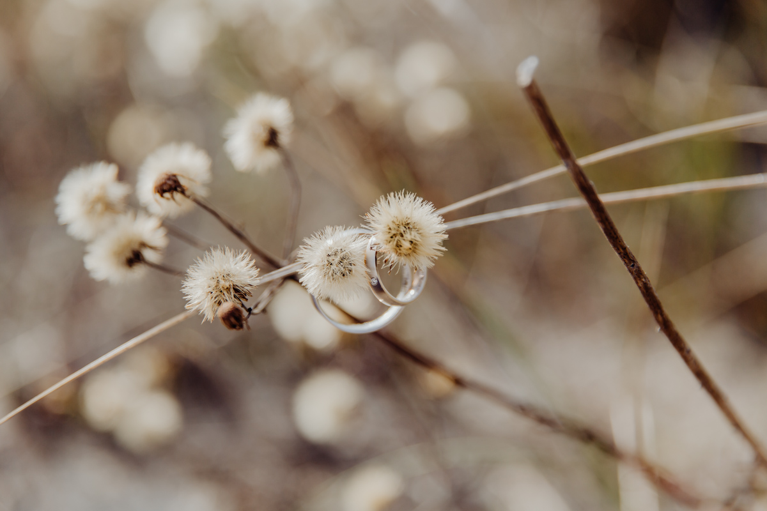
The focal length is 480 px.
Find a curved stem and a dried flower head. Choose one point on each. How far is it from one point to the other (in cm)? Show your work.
Curved stem: at (234, 230), depth ≈ 11.8 cm
Dried flower head: at (126, 248), depth ≈ 12.3 cm
Gap in the image plane ≈ 2.9 cm
Depth gap = 12.3 - 11.8 = 0.5 cm
Straight-line distance = sqrt(gap in the image plane^2 + depth gap^2) = sqrt(2.9^2 + 0.5^2) = 2.9 cm
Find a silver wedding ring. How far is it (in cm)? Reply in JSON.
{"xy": [361, 326], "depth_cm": 11.1}
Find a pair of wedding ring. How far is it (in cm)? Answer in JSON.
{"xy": [380, 292], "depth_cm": 9.9}
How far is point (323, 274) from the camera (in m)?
0.099
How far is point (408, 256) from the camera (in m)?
0.096
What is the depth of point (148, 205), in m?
0.127
